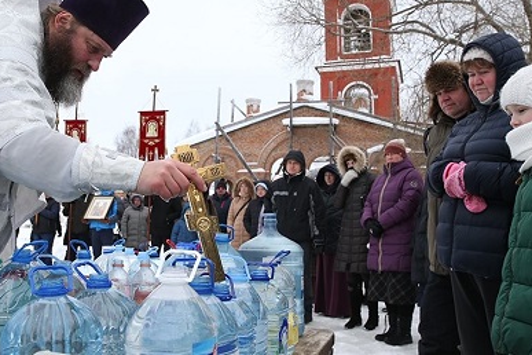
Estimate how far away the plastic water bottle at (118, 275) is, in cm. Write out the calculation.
Endpoints: (117, 257), (127, 296)
Actual size ≈ 13.6 cm
Apparent size = √((127 − 117)² + (296 − 257)²) = 40 px
Focal length ≈ 540 px
Depth = focal length × actual size ÷ apparent size = 540 × 13.6 ÷ 40 = 183.6 cm
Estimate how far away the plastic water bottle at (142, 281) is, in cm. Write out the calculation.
Endpoints: (138, 253), (144, 300)
Actual size ≈ 15.7 cm
Apparent size = √((144 − 138)² + (300 − 253)²) = 47 px
Depth = focal length × actual size ÷ apparent size = 540 × 15.7 ÷ 47 = 180.4 cm
